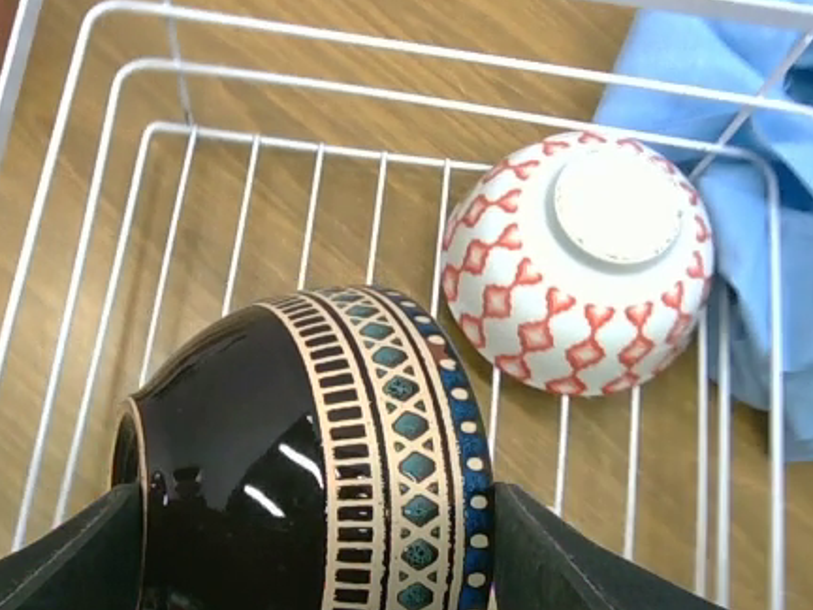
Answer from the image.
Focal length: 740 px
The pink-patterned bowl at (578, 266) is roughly 10.7 cm across.
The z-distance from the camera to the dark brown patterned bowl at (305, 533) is 13.1 cm.
